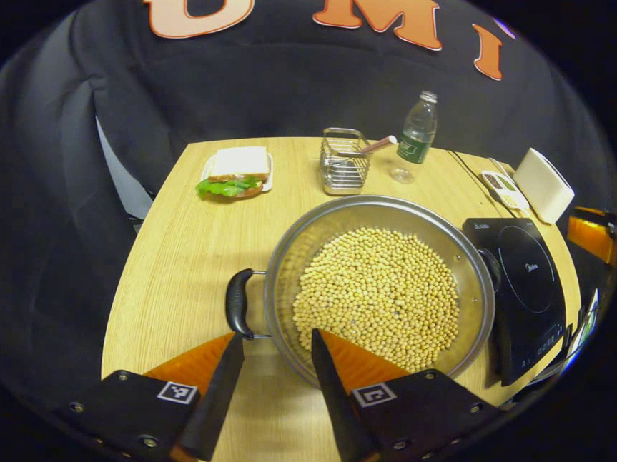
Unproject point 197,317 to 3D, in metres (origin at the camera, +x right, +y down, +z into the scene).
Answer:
(-0.126, 0.117, 0.227)

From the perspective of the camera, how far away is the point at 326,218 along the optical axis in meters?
0.269

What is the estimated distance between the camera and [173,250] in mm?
282

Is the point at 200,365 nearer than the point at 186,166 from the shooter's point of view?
Yes

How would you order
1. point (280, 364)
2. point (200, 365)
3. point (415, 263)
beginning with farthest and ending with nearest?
point (415, 263) > point (280, 364) > point (200, 365)

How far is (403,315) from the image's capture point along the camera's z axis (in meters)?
0.247

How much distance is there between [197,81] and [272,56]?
19.0 cm

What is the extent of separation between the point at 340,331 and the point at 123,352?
269 mm

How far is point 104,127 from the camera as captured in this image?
369mm

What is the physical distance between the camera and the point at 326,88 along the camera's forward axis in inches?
17.97

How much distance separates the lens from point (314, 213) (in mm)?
260

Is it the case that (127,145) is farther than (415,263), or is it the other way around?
(127,145)

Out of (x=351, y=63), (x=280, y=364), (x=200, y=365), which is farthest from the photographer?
(x=351, y=63)

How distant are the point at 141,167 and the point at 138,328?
0.557 metres

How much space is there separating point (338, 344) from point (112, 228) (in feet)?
2.069

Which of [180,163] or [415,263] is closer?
[415,263]

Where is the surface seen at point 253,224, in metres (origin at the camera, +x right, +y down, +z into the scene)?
(-0.081, -0.011, 0.330)

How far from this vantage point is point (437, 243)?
0.286 meters

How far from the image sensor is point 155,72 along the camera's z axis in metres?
0.327

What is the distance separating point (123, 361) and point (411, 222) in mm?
431

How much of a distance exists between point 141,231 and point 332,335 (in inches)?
13.17

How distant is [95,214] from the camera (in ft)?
1.243

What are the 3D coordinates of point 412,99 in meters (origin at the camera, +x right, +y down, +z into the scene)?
(0.297, -0.392, 0.473)
